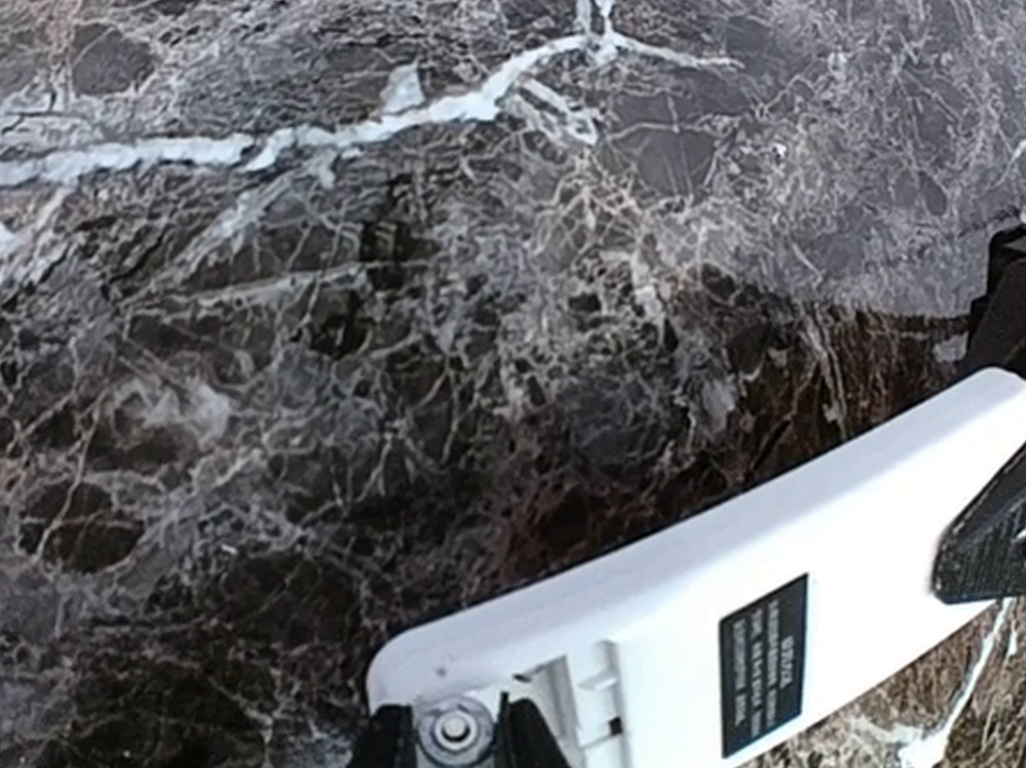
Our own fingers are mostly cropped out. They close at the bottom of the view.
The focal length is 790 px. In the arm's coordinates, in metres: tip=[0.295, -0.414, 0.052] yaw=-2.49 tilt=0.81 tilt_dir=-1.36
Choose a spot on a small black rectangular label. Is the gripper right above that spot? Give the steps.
Small black rectangular label: at (764, 640)
Spot straight below the gripper: (453, 732)
Gap right in the image ≈ 0.051 m
Gap up in the image ≈ 0.008 m
Image right, in the arm's axes = (cos(yaw), sin(yaw)) = (cos(-2.49), sin(-2.49)) = (-0.795, -0.606)
Image up, in the arm's axes = (-sin(yaw), cos(yaw)) = (0.606, -0.795)
Move = gap right · image right + gap up · image up = 0.051 · (-0.795, -0.606) + 0.008 · (0.606, -0.795) = (-0.036, -0.037) m
New position = tip + move = (0.295, -0.414) + (-0.036, -0.037) = (0.259, -0.451) m
Distance to move = √((-0.036)² + (-0.037)²) = 0.052 m
Lined up (within 0.02 m)? 0.052 ≥ 0.02, so no
